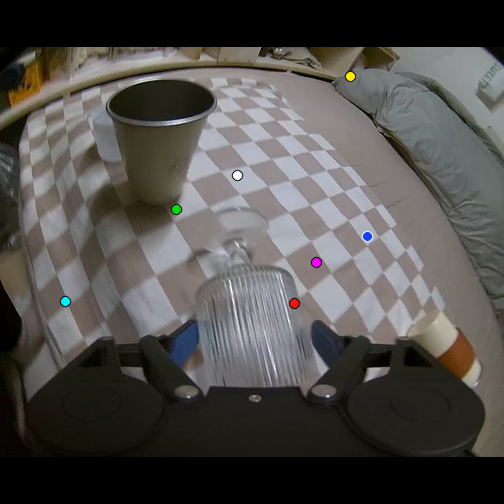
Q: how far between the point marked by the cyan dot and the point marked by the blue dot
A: The estimated distance from the point marked by the blue dot to the point marked by the cyan dot is 0.341 metres.
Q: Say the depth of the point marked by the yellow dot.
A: The depth of the point marked by the yellow dot is 0.618 metres.
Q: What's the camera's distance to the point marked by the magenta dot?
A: The point marked by the magenta dot has a depth from the camera of 0.234 metres.
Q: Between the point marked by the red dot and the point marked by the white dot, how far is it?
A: The distance of the point marked by the white dot from the point marked by the red dot is about 0.180 metres.
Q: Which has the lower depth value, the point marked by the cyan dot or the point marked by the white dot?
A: Of the point marked by the cyan dot and the point marked by the white dot, the lower depth value goes to the point marked by the cyan dot.
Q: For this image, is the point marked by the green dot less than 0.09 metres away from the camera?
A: no
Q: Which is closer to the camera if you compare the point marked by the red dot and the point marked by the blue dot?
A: For the point marked by the red dot versus the point marked by the blue dot, closer to the camera is the point marked by the red dot.
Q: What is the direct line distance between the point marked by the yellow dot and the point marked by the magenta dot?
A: In the real scene, the point marked by the yellow dot and the point marked by the magenta dot are separated by 0.860 metres, point to point.
